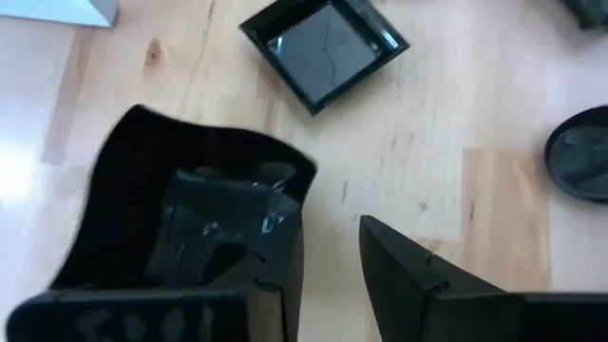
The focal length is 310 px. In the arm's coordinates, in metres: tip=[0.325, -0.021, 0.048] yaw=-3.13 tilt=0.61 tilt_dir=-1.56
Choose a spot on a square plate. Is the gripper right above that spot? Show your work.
Square plate: pixel (171, 204)
Going straight down, the gripper lands at: (328, 235)
Gap right in the picture ≈ -0.072 m
Gap up in the picture ≈ 0.013 m
Picture right, in the arm's axes = (cos(yaw), sin(yaw)) = (cos(-3.13), sin(-3.13)) = (-1.000, -0.012)
Picture up, in the arm's axes = (-sin(yaw), cos(yaw)) = (0.012, -1.000)
Move = gap right · picture right + gap up · picture up = -0.072 · (-1.000, -0.012) + 0.013 · (0.012, -1.000) = (0.072, -0.012) m
New position = tip + move = (0.325, -0.021) + (0.072, -0.012) = (0.397, -0.033) m
Length of the move = √(0.072² + (-0.012)²) = 0.073 m
Lined up (within 0.02 m)? 0.073 ≥ 0.02, so no
